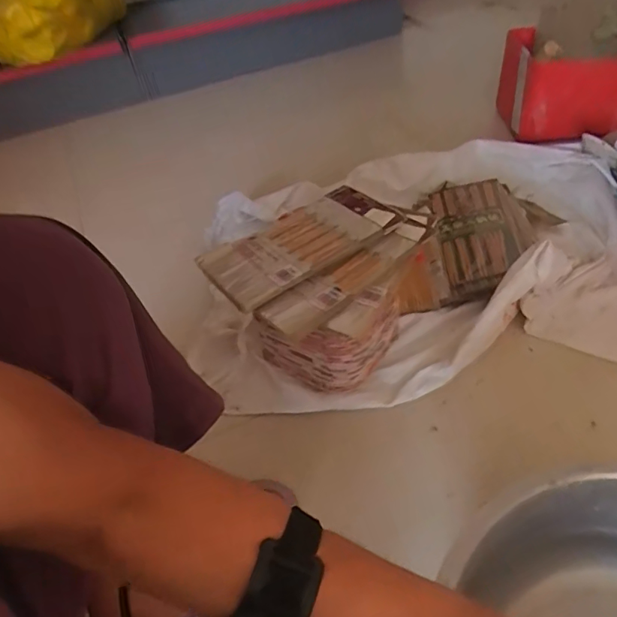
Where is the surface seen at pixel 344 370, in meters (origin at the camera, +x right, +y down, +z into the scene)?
(0.046, 0.080, 0.618)

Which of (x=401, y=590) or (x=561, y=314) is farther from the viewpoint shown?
(x=561, y=314)

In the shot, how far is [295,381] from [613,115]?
101.9 cm

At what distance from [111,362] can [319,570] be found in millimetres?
207

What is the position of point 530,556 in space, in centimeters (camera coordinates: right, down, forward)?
(23.0, 25.8, 49.5)

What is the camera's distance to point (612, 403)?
652 millimetres

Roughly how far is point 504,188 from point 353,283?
532 mm

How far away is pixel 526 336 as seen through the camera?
0.733 meters

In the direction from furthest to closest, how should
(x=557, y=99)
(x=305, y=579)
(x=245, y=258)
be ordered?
(x=557, y=99) → (x=245, y=258) → (x=305, y=579)

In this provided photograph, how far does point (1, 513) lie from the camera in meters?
0.194

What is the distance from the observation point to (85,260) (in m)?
0.303

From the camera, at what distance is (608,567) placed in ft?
1.597

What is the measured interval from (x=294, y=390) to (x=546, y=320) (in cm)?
40.2

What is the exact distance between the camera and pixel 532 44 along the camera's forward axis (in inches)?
46.93

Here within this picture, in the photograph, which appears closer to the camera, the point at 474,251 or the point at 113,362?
the point at 113,362

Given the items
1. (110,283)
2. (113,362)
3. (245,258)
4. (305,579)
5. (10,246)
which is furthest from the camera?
(245,258)

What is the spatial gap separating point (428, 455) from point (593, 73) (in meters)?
0.927

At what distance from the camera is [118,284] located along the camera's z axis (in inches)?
12.61

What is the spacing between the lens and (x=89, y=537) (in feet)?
0.766

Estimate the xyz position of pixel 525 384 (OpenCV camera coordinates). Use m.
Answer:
(0.307, 0.108, 0.676)

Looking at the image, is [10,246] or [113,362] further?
[113,362]

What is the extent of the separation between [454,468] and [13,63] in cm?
153.8

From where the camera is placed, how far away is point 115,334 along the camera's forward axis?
1.127ft
